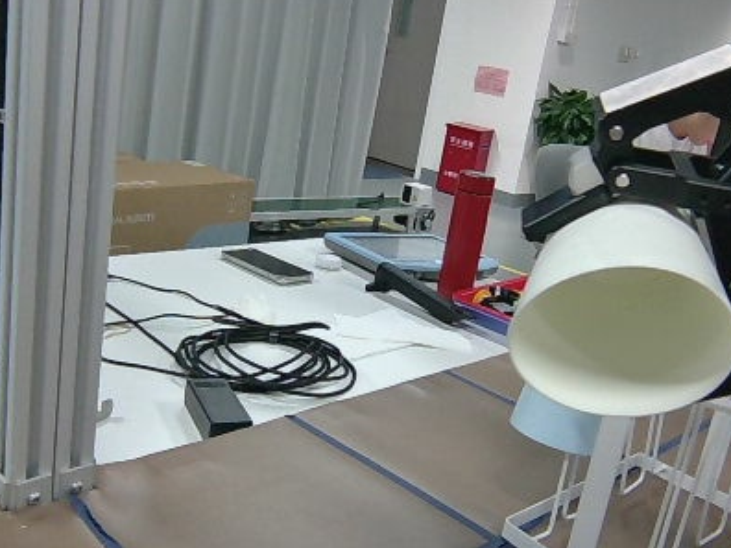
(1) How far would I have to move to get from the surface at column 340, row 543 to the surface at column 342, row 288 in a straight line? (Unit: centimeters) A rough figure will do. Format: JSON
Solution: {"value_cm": 86}
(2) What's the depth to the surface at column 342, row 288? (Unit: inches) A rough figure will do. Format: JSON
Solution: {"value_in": 57}
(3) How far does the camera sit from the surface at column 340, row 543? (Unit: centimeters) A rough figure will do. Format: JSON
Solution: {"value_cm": 61}
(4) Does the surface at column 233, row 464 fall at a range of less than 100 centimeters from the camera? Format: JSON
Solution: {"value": true}
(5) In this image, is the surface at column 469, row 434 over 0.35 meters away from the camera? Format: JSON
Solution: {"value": true}
